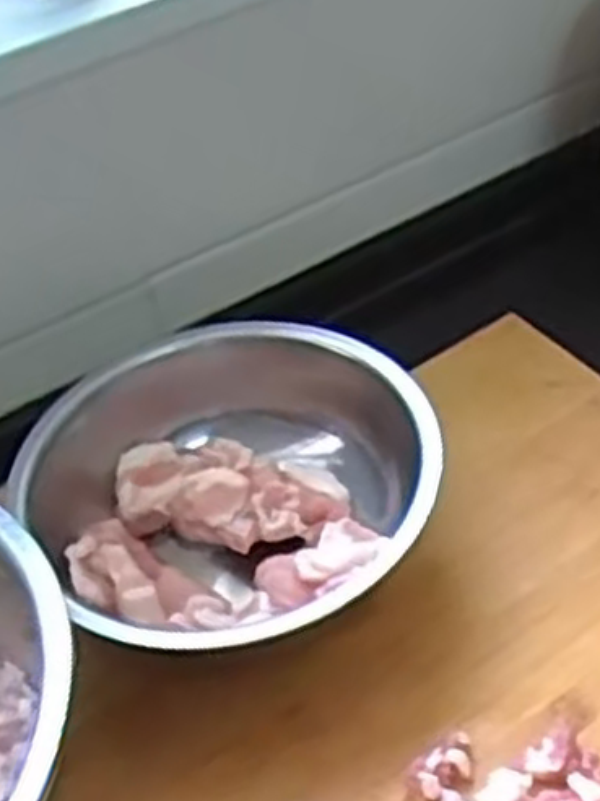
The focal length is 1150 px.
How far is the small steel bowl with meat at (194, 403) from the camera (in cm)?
58.8
